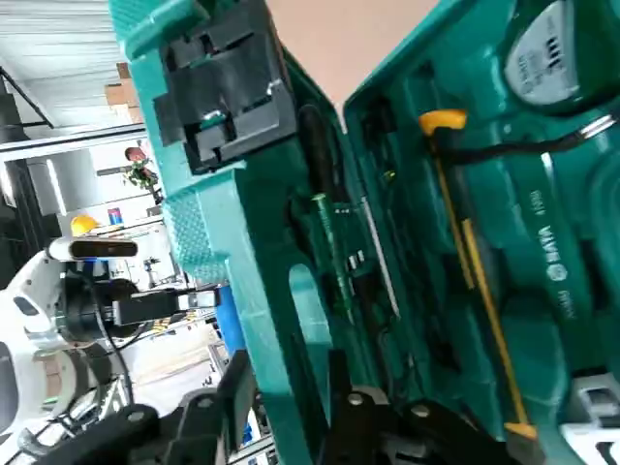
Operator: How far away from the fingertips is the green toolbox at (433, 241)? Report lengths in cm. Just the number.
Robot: 18.4
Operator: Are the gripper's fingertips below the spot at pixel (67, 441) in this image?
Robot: no
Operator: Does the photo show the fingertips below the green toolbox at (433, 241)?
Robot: yes
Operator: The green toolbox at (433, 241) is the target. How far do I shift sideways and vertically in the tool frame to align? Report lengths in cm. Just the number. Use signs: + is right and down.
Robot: 10.5, -3.2
